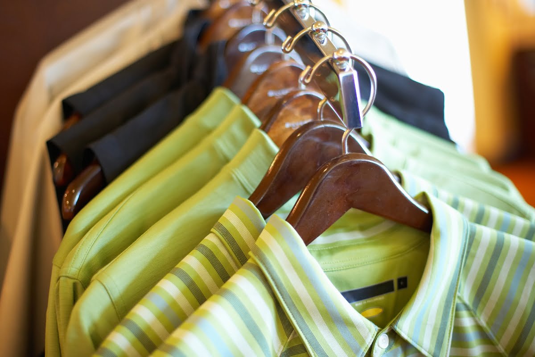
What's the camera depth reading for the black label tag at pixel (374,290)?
around 0.558 meters
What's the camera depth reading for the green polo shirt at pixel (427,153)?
around 0.721 meters
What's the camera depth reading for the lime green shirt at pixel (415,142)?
around 0.738 meters
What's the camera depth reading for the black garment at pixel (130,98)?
around 0.691 meters
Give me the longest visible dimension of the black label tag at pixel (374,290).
around 0.057 meters
